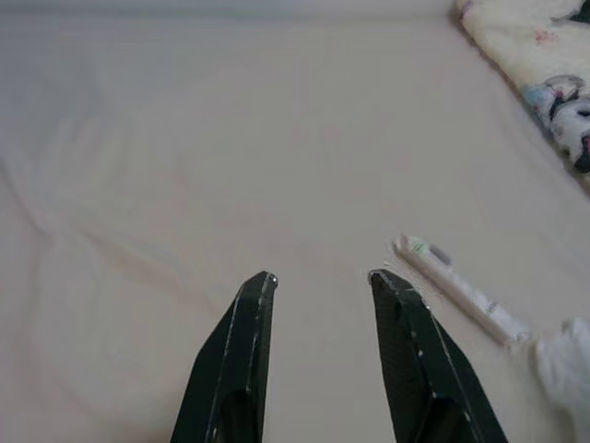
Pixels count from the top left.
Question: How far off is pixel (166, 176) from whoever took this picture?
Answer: About 47.0 cm

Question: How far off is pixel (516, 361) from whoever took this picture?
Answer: About 33.6 cm

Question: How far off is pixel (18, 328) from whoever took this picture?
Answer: About 33.6 cm

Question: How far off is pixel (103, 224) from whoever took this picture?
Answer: About 41.4 cm

